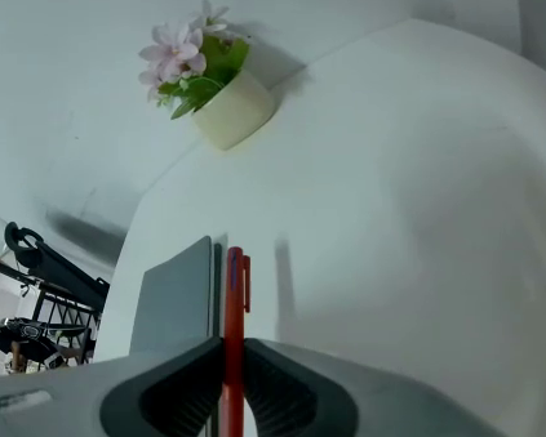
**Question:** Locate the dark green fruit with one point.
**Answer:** Not in the image.

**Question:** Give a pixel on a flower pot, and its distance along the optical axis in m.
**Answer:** <231, 110>, 0.271m

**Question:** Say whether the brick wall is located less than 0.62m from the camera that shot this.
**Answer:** Brick wall not found.

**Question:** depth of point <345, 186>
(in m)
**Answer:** 0.160

